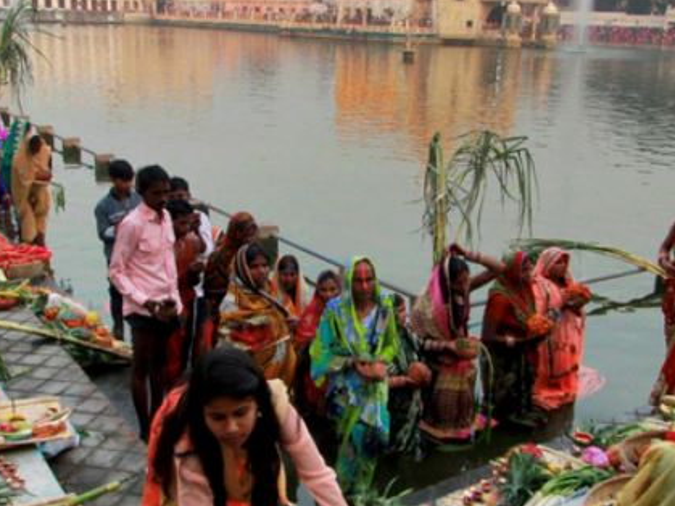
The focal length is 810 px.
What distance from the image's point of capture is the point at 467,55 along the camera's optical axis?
52.8 m

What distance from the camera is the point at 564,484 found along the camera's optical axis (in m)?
4.13

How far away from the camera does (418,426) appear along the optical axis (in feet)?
16.2

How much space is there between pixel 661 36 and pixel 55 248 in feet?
243

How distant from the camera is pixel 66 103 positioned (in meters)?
25.2

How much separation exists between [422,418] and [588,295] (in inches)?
57.2

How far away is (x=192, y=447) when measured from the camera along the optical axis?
2.45 m

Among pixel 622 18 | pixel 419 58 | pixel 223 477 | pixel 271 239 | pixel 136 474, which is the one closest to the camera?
pixel 223 477

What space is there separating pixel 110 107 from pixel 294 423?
77.5 feet

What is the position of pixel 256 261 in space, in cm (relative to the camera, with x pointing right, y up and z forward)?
(-47, -5, 482)

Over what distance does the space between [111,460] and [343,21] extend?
230 ft

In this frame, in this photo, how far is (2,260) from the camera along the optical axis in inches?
309

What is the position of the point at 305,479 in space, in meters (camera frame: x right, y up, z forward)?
(-0.10, -0.72, 2.59)

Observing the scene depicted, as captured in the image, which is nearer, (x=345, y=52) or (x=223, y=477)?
(x=223, y=477)

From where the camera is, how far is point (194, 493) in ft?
8.10

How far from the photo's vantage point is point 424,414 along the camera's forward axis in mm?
5257

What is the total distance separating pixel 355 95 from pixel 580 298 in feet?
84.5

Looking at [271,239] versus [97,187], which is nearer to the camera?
[271,239]

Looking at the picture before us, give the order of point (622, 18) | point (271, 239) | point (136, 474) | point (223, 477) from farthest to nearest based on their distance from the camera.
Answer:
1. point (622, 18)
2. point (271, 239)
3. point (136, 474)
4. point (223, 477)

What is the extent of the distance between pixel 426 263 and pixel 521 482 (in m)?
6.25

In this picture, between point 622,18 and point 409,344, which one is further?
point 622,18

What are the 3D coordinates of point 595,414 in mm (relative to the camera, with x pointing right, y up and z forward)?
(1914, -1196, 5912)

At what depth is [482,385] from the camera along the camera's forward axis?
537 cm
